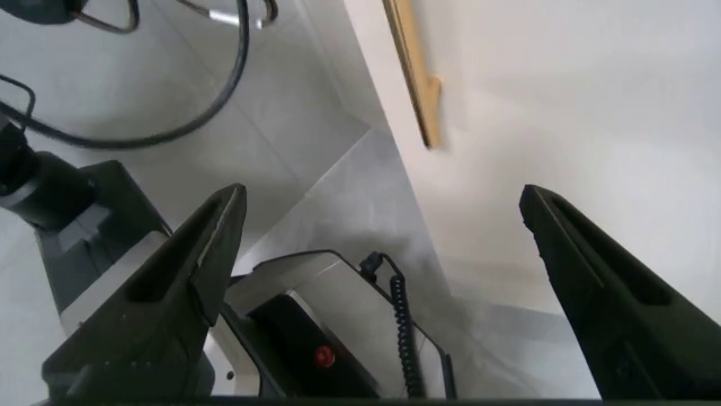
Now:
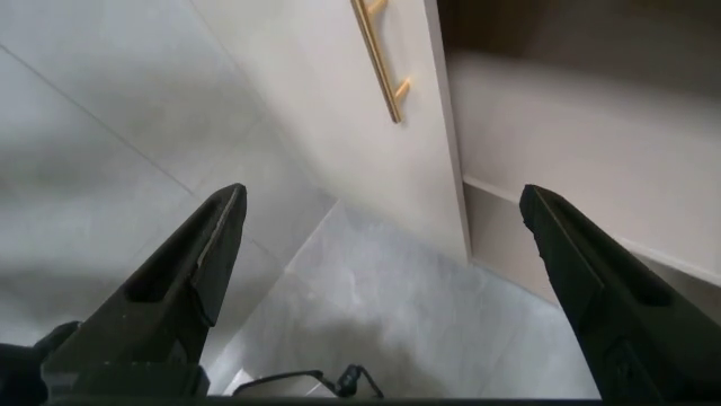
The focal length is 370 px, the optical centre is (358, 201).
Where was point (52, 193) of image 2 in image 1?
[94, 47]
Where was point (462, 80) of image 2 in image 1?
out of view
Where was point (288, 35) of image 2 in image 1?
out of view
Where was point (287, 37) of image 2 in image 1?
out of view
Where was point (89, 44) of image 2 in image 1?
out of view
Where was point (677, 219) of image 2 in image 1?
out of view
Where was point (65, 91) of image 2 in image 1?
out of view
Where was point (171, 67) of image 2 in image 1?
out of view
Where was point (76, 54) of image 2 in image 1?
out of view
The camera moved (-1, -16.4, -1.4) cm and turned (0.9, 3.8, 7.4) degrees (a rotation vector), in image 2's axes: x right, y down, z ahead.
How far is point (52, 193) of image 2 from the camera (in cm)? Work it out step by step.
In image 1: (94, 47)
Lens distortion: small
Corrected for the turn = (94, 47) rotated by (-0.9, -3.8, -7.4) degrees = (38, 84)
Parallax in y = 84 - 193 = -109 px
Pixels from centre = 84 - 201 = -117 px
Depth = (focal length * move down - pixels from centre * move ahead) / parallax = (370 * (-16.4) - (-117) * (-1.4)) / (-109) = (-6068 - 163.8) / (-109) = -6231.8 / (-109) = 57.2 cm
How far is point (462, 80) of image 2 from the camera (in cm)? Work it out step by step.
In image 1: out of view, so can't triangulate
Estimated depth ~ 58.8 cm
